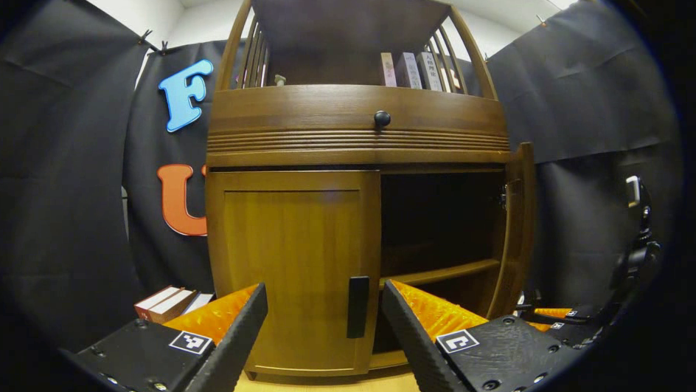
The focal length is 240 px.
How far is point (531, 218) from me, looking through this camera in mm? 318 mm.
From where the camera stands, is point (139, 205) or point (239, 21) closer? Point (239, 21).
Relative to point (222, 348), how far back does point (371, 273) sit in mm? 296 mm.
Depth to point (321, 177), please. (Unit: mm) 341 mm.
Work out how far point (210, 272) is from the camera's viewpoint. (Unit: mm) 696 mm.
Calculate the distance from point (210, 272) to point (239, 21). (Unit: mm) 867 mm.
